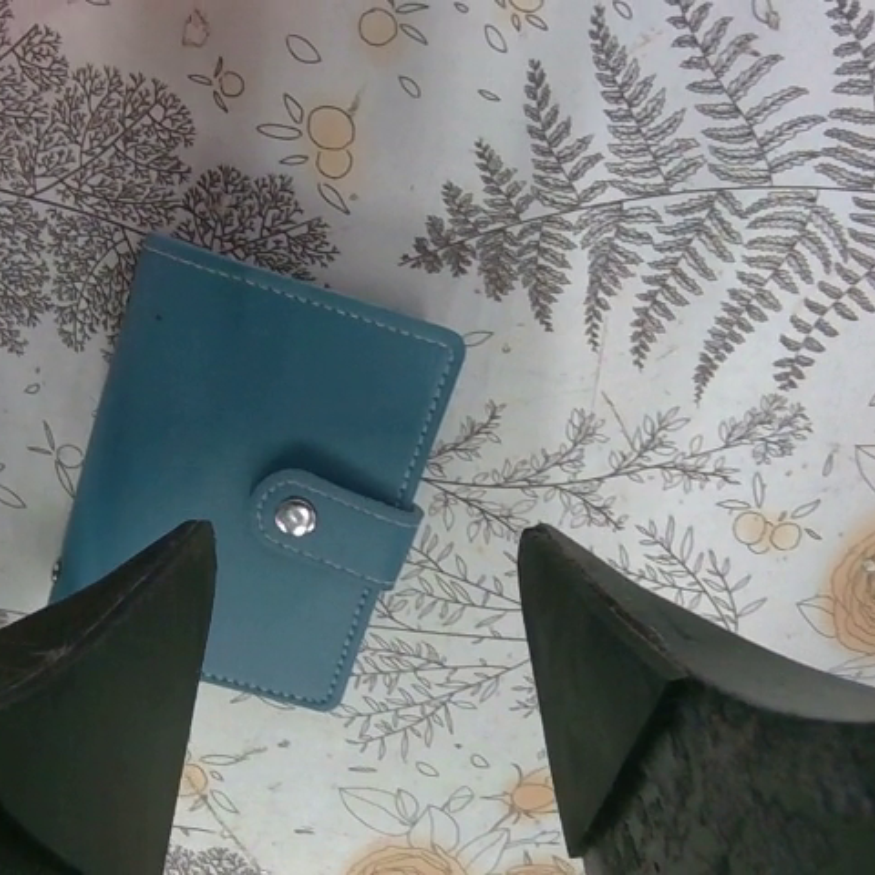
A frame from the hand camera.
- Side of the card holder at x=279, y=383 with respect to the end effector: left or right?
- left
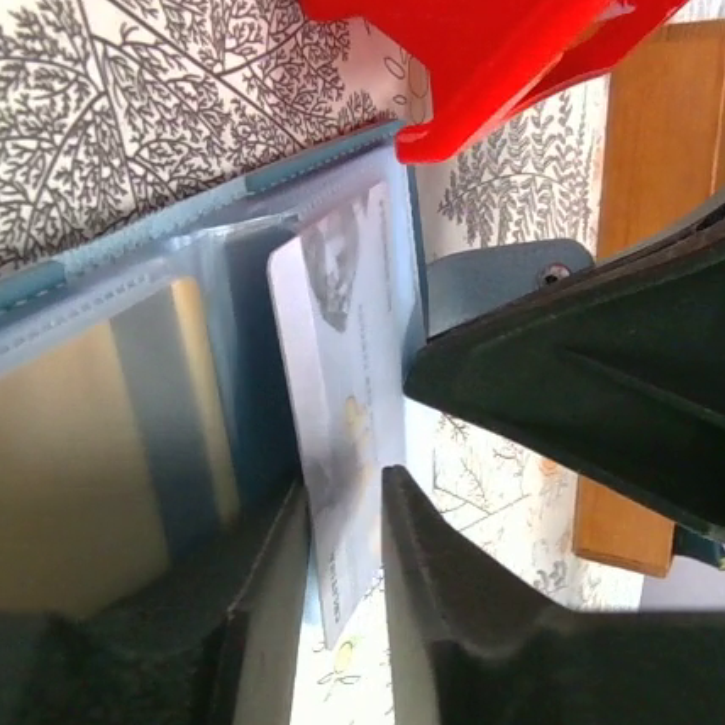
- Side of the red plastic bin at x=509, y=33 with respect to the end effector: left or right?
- right
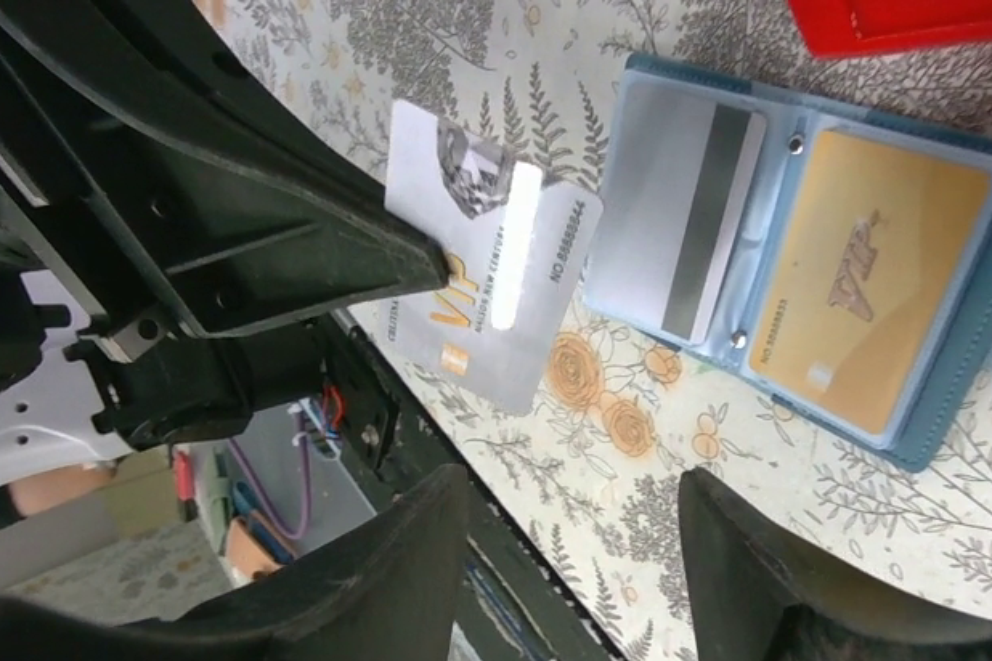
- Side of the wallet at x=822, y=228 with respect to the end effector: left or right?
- right
